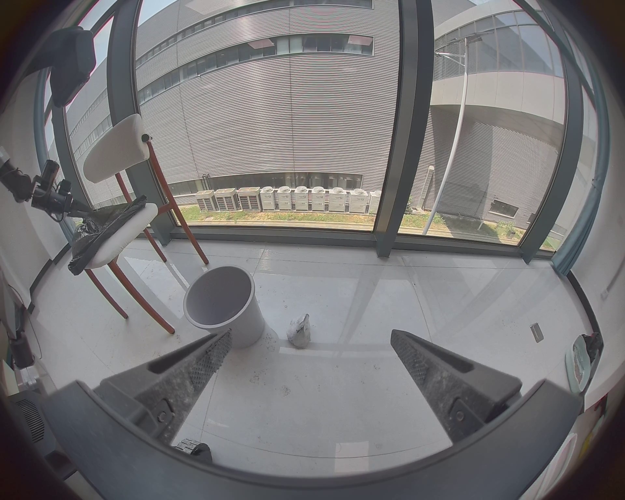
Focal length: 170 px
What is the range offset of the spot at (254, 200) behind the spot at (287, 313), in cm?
23.2
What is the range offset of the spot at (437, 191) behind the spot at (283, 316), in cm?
10.9
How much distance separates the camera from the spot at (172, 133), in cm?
64.3
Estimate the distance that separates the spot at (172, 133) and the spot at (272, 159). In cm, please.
62.4
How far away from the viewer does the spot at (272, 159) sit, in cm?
74.1
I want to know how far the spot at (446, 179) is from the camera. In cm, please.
69.7
